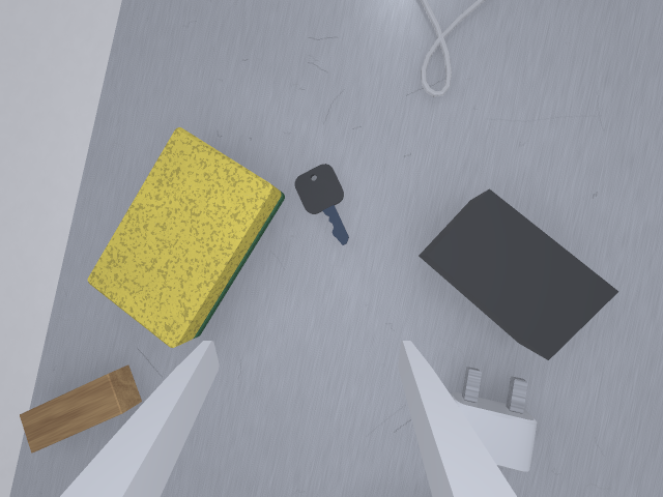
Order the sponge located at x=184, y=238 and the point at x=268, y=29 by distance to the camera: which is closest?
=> The sponge located at x=184, y=238 is nearer.
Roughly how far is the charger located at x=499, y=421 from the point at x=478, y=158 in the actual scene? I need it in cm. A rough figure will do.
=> Close to 14 cm.
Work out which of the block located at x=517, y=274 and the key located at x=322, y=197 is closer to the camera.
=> That's the block.
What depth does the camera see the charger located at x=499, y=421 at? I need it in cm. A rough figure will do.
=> I'd say 13 cm.
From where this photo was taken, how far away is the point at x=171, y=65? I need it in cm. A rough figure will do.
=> It's roughly 19 cm from the lens.
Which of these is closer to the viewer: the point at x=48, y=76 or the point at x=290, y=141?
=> The point at x=290, y=141 is closer to the camera.
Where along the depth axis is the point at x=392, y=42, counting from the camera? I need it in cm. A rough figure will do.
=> About 16 cm from the camera.
